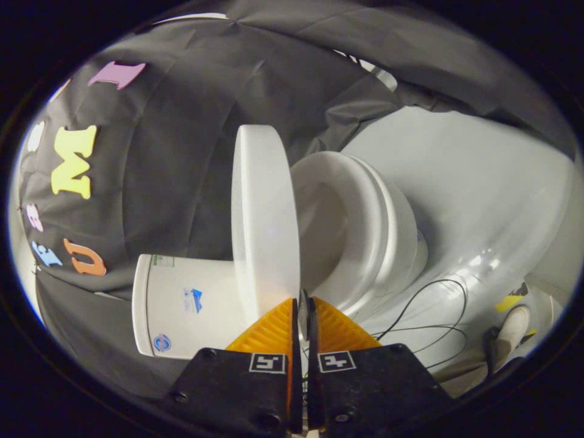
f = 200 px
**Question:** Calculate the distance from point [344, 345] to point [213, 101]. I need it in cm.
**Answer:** 91

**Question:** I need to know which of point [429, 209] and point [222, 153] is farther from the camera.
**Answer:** point [222, 153]

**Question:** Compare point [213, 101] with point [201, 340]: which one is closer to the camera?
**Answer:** point [201, 340]

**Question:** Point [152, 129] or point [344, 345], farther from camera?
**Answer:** point [152, 129]

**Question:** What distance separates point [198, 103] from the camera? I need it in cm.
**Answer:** 60

